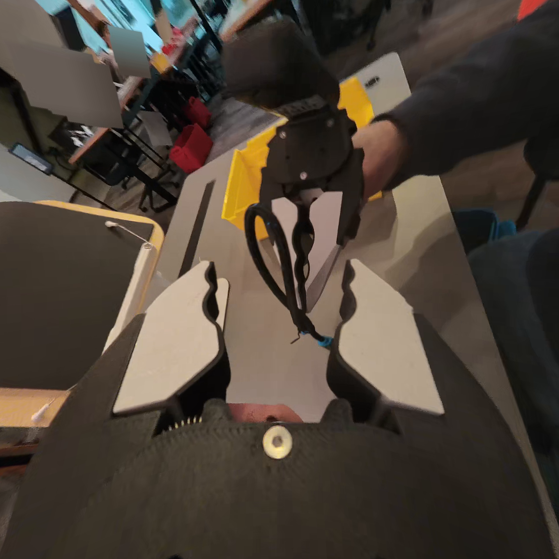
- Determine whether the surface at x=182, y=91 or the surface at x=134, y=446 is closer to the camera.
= surface at x=134, y=446
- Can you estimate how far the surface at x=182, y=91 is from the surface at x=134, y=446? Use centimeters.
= 402
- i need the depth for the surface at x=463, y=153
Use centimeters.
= 24
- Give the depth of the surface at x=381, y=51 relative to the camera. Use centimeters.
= 179
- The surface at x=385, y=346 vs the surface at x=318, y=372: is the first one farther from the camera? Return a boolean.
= False
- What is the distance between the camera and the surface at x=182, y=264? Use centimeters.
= 66
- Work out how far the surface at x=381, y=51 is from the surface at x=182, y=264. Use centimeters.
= 230
